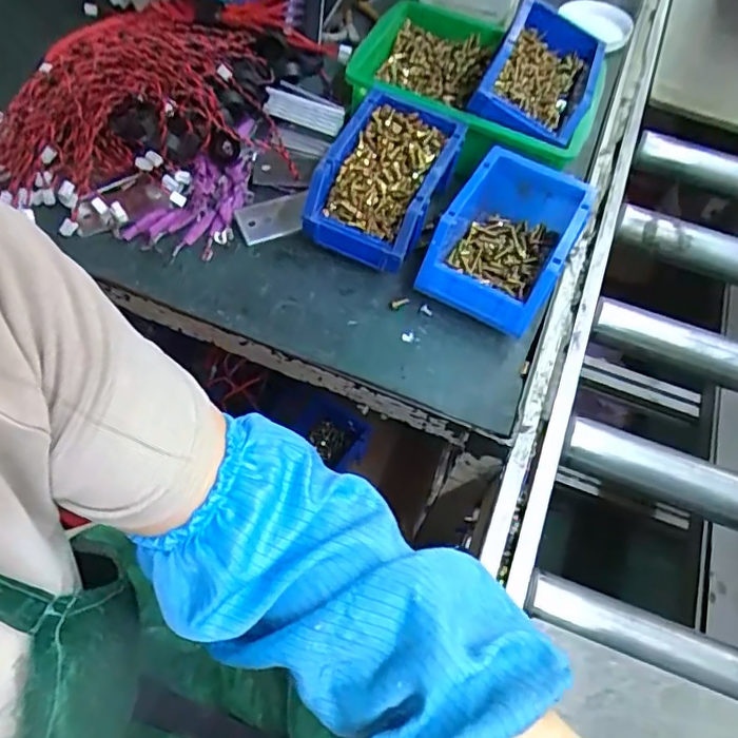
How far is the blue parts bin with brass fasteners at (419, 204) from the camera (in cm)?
58.4
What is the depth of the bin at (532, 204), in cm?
56.3
